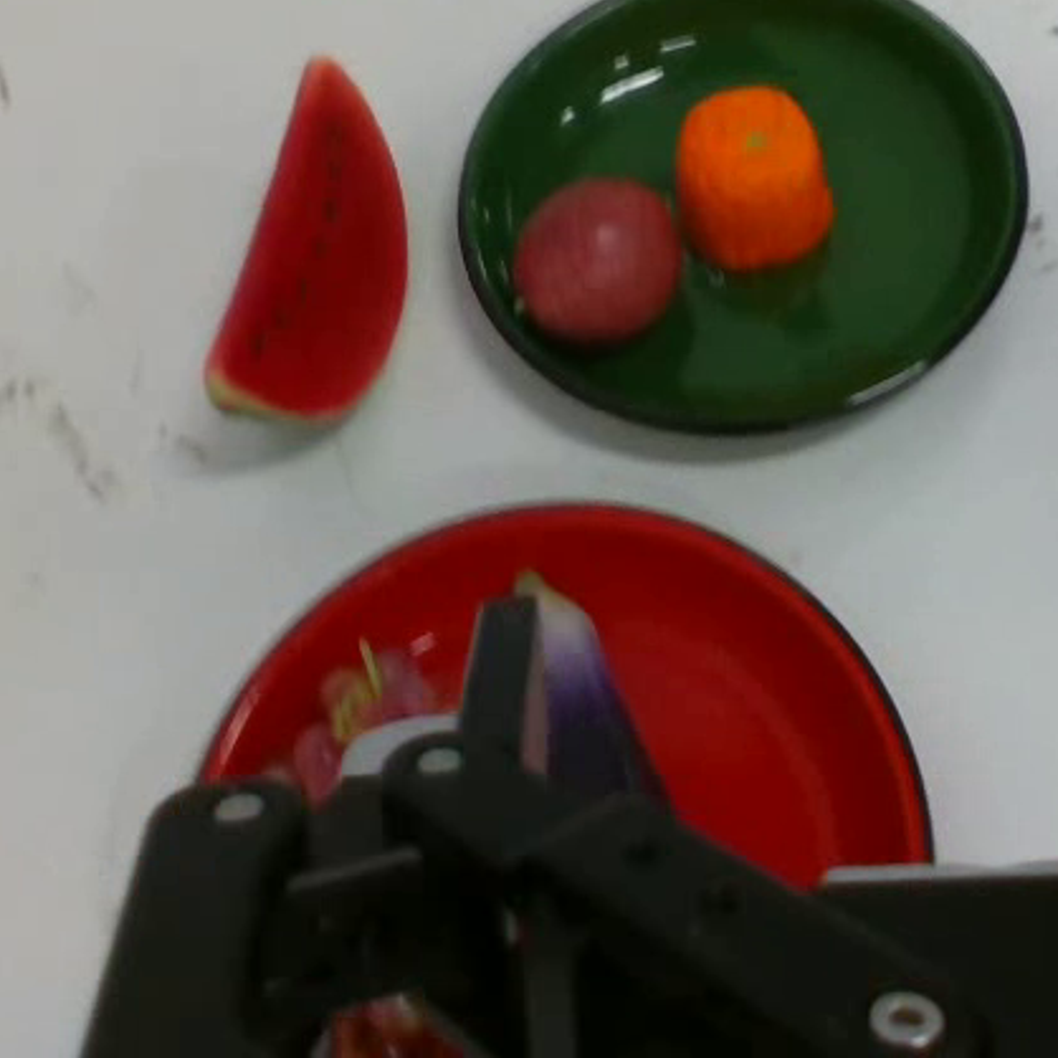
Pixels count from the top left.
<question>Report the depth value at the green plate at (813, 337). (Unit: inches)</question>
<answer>Estimated at 23.6 inches.</answer>
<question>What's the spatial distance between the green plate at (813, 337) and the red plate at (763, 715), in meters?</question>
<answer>Close to 0.156 meters.</answer>
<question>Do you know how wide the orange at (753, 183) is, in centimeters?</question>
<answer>Maybe 5.5 centimeters.</answer>
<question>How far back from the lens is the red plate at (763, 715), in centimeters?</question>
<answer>I'd estimate 52.6 centimeters.</answer>
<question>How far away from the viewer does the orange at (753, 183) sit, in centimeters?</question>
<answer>It's about 58.0 centimeters away.</answer>
